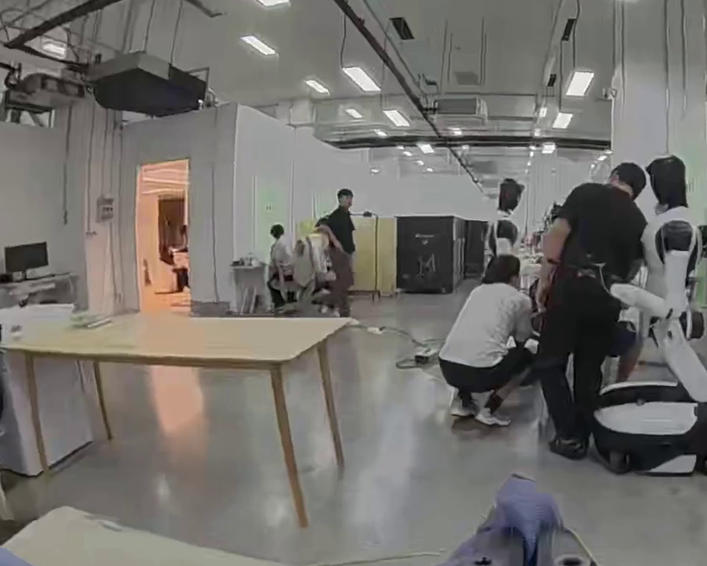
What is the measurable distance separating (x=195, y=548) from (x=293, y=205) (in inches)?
273.42

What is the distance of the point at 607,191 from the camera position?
6.865 feet

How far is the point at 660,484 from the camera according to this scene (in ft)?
5.88

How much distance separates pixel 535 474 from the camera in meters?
2.12

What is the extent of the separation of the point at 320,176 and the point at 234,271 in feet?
6.53

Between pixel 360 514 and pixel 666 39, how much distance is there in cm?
578.3

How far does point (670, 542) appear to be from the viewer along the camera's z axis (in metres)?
1.38

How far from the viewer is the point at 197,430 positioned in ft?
10.27

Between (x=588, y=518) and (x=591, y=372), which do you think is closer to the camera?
(x=588, y=518)

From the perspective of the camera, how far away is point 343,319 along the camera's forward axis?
2.36 metres

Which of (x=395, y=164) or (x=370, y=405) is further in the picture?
(x=395, y=164)

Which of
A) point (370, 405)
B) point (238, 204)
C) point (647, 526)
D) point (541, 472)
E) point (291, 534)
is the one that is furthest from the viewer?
point (238, 204)

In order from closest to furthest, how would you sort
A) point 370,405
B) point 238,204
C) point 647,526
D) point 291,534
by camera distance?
point 647,526
point 291,534
point 370,405
point 238,204

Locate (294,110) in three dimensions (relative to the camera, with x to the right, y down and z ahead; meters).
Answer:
(-1.073, -2.708, 7.724)

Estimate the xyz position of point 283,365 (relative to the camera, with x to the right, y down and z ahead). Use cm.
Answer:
(-26.5, 29.1, 179.9)

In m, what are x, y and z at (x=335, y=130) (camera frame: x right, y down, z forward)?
(-0.388, -2.436, 7.872)

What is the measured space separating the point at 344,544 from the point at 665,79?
5.63 metres

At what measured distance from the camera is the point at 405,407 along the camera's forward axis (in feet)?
10.73

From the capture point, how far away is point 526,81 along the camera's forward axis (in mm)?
7251

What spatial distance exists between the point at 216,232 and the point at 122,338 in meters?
5.07

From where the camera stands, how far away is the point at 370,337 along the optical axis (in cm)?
546.8

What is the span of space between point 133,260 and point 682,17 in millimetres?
8299

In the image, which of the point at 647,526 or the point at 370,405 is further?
the point at 370,405
